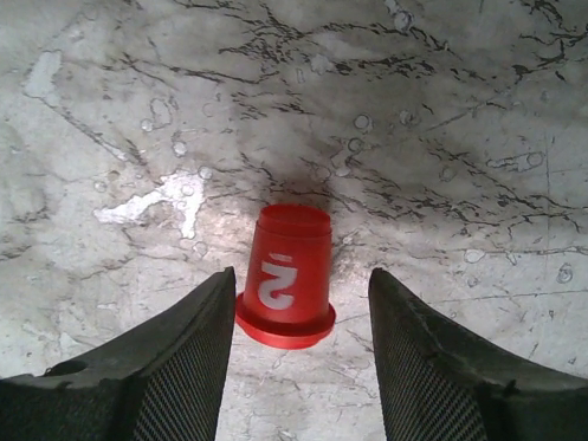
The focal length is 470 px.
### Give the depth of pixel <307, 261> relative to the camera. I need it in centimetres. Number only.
14.6

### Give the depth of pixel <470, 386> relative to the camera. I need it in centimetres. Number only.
6.0

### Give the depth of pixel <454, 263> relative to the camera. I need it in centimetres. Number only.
17.2

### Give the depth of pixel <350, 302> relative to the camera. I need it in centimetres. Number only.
18.4

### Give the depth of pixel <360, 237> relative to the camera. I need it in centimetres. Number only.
17.0

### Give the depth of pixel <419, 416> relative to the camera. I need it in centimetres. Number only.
8.2

